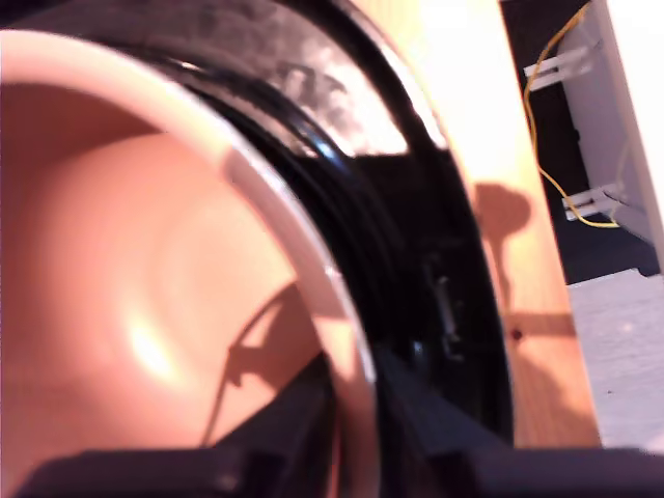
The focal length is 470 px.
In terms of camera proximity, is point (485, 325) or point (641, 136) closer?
point (485, 325)

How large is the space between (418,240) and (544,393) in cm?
22.2

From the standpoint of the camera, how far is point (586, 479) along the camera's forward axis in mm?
52

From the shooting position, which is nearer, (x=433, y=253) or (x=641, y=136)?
(x=433, y=253)

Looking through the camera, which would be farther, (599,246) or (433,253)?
(599,246)

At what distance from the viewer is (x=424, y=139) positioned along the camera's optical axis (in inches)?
4.52

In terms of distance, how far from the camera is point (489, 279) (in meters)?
0.12

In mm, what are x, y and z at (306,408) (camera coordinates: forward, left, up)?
(94, 6, -32)

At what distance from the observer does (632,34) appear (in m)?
0.24

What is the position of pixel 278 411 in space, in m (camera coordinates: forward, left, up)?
(0.093, 0.011, -0.032)

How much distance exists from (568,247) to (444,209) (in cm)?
73.4

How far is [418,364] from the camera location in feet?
0.40

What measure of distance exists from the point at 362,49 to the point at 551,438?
0.28 metres

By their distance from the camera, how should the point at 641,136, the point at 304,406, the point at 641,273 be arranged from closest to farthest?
the point at 304,406
the point at 641,136
the point at 641,273

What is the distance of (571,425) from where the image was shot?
0.955 ft

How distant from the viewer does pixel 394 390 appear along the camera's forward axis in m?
0.10

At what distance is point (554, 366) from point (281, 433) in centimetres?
24.8

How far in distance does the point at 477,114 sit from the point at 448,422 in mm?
210

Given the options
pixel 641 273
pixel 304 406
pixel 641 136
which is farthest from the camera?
pixel 641 273

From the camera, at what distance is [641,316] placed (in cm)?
75.1

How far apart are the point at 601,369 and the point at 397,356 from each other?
2.595 ft

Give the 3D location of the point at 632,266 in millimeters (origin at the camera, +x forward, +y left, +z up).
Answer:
(726, -456, -29)

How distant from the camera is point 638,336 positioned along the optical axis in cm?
75.6
